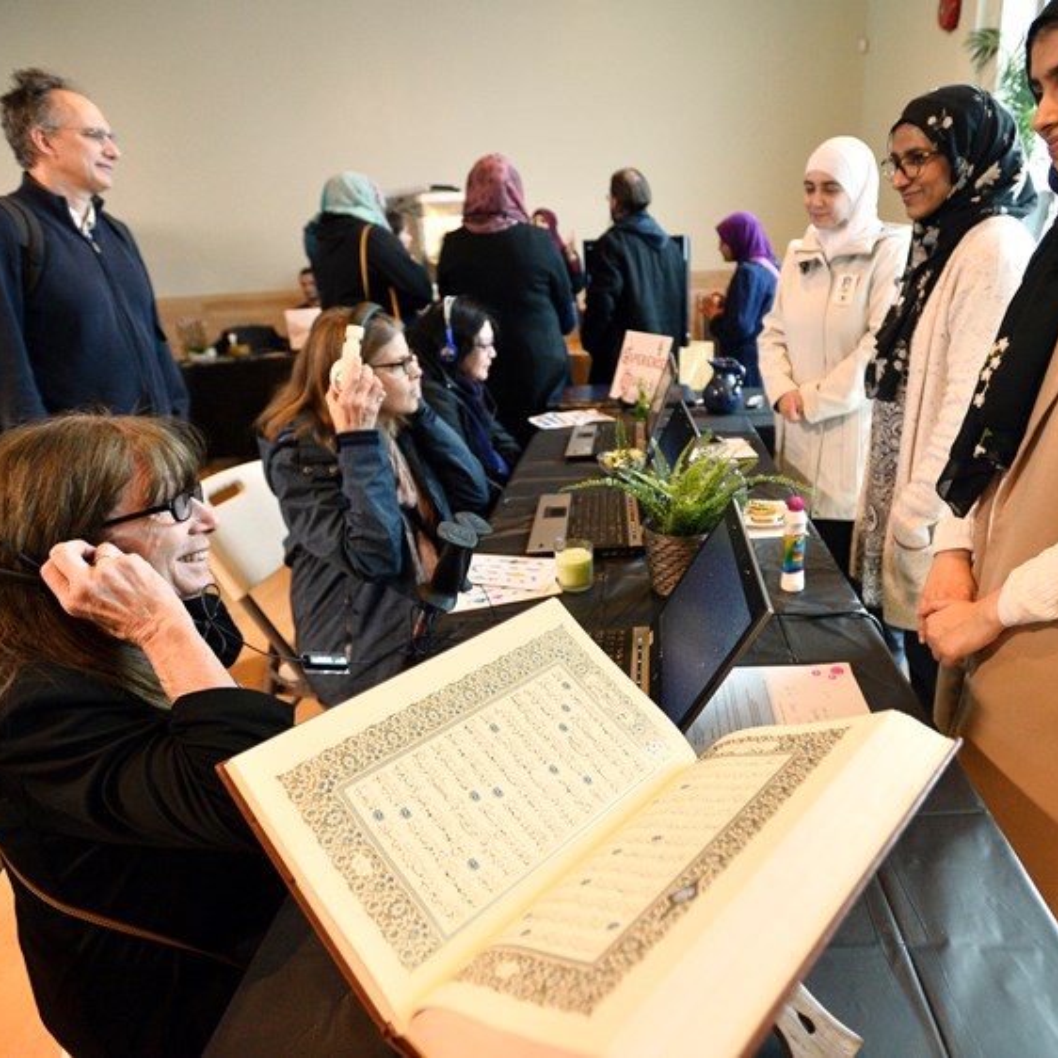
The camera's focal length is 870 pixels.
I'm trying to figure out if the surface at <1030, 740> or the illuminated manuscript page at <454, 795> is closer to the camera. Which?
Of the two, the surface at <1030, 740> and the illuminated manuscript page at <454, 795>, the one nearest the camera is the illuminated manuscript page at <454, 795>.
I'm trying to figure out if the woman wearing headphones at <362, 492> or the paper card with text at <778, 699> is closer to the camera. Which?
Of the two, the woman wearing headphones at <362, 492> and the paper card with text at <778, 699>, the one nearest the camera is the paper card with text.
I'm trying to figure out if the surface at <341, 624> or the laptop computer at <689, 631> is closer to the camera. Which?
Of the two, the surface at <341, 624> and the laptop computer at <689, 631>, the one nearest the camera is the laptop computer at <689, 631>.
I'm trying to figure out if the surface at <465, 669> or the surface at <354, 639> is closer to the camera. Which?
Of the two, the surface at <465, 669> and the surface at <354, 639>, the one nearest the camera is the surface at <465, 669>.
